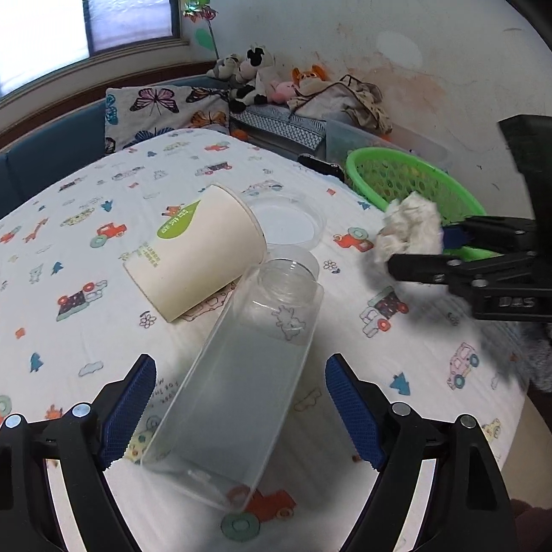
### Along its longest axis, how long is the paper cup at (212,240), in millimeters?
About 84 mm.

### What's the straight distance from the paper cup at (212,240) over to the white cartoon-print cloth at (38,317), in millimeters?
Best guess: 186 mm.

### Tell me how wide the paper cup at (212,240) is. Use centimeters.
5.7 cm or so.

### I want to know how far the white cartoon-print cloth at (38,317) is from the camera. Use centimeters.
I'd estimate 19.3 cm.

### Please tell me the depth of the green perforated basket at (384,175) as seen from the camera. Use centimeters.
I'd say 40.3 cm.

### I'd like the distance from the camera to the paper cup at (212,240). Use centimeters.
Estimated at 15.8 cm.

